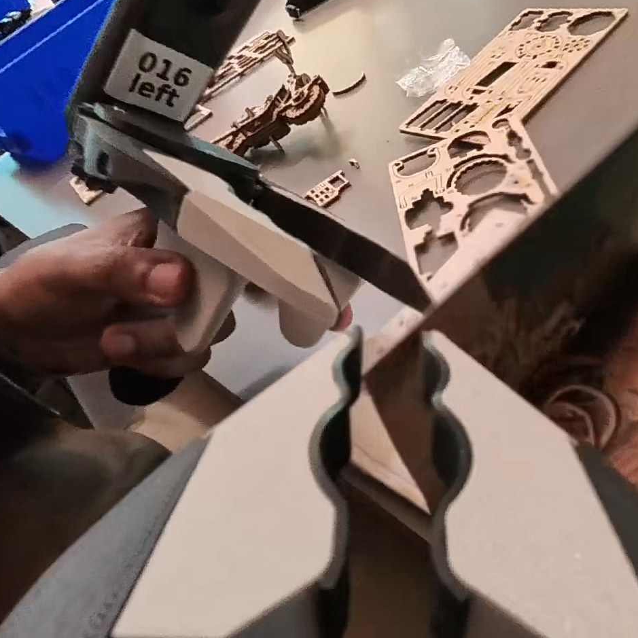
Between the partly built model at (278, 115) and the page at (589, 224), the one that comes first in depth is the page.
The estimated distance from the partly built model at (278, 115) to pixel (427, 520) is 0.376m.
The distance between the lens and pixel (428, 24) is 0.549m.
The picture puts pixel (516, 139) at a depth of 0.355m.
In this photo, of pixel (466, 36) and pixel (427, 520), the more distant one is pixel (466, 36).
Looking through the camera, pixel (534, 526) is about 0.072m away.
As for pixel (619, 177) and pixel (493, 53), the farther away is pixel (493, 53).
